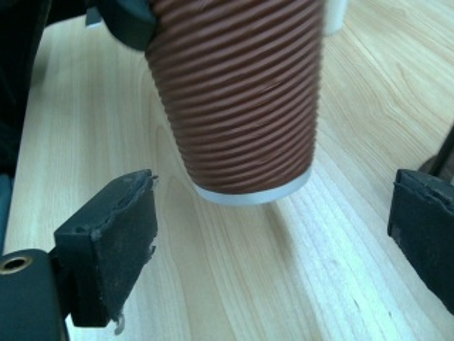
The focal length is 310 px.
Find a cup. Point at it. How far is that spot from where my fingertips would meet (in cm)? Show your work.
Where the fingertips would meet: at (271, 194), depth ≈ 11.2 cm
Cup: at (237, 93), depth ≈ 10.2 cm
Forward = object depth − fingertip depth = 10.2 − 11.2 = -1.0 cm
Right of the fingertips ≈ -1.2 cm
Down from the fingertips ≈ -3.4 cm
Total distance = √(forward² + right² + down²) = √((-1.0)² + (-1.2)² + (-3.4)²) = 3.7 cm
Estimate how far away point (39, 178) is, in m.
0.250
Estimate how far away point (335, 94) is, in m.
0.269
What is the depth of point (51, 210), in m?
0.229
